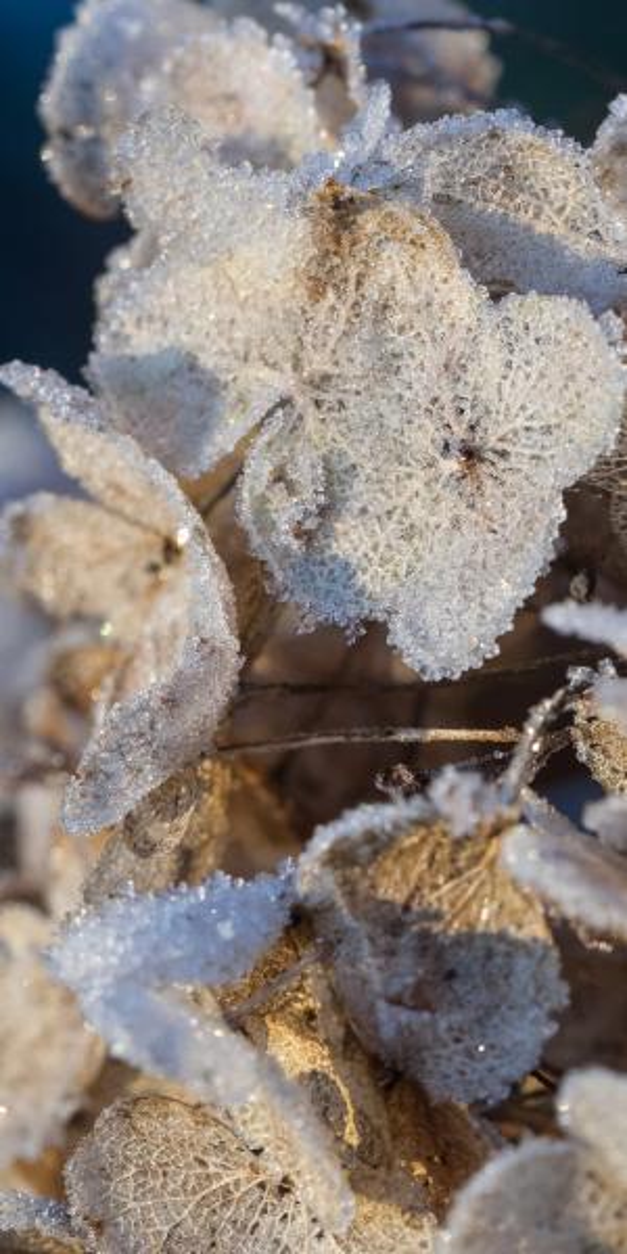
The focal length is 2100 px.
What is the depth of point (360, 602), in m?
0.11
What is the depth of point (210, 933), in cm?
10.2
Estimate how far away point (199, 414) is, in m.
0.12
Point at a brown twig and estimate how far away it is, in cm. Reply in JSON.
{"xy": [412, 686], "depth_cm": 13.4}
